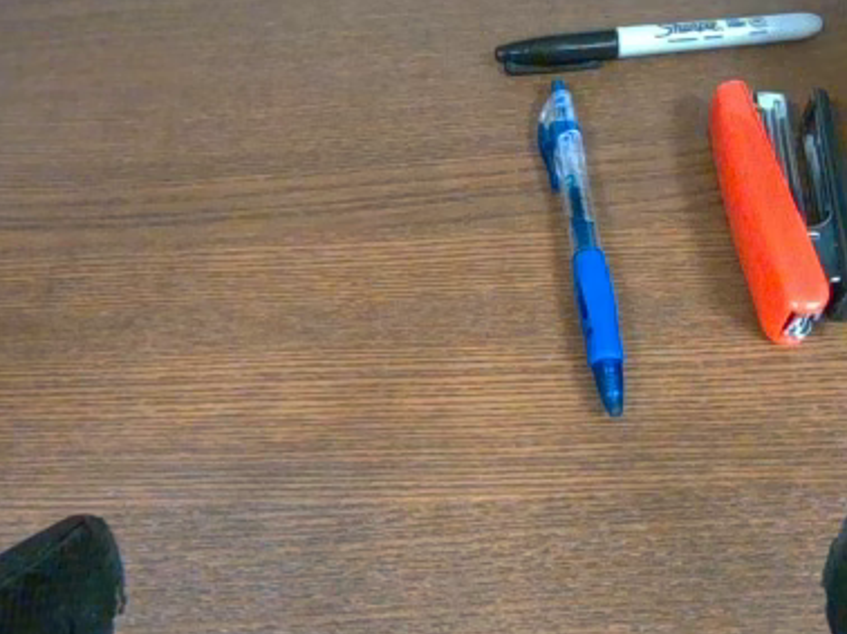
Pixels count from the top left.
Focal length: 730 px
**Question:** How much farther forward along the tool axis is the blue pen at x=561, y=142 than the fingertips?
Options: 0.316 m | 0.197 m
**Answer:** 0.197 m

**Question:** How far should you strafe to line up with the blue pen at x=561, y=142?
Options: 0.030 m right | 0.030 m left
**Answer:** 0.030 m right

